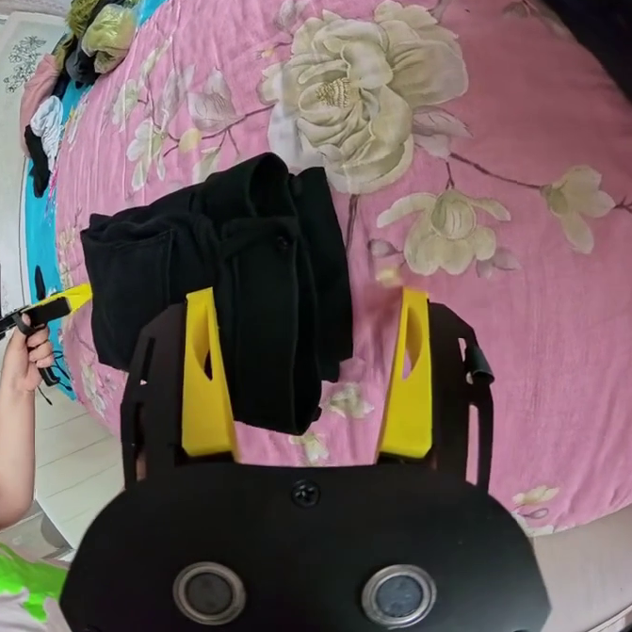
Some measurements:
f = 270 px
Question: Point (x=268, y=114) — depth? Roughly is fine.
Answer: approximately 20 cm

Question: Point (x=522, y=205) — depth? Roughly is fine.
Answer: approximately 13 cm

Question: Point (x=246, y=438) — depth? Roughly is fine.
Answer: approximately 27 cm

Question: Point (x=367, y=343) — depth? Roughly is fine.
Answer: approximately 19 cm

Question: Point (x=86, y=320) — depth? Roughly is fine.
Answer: approximately 40 cm

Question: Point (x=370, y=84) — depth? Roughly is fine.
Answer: approximately 15 cm

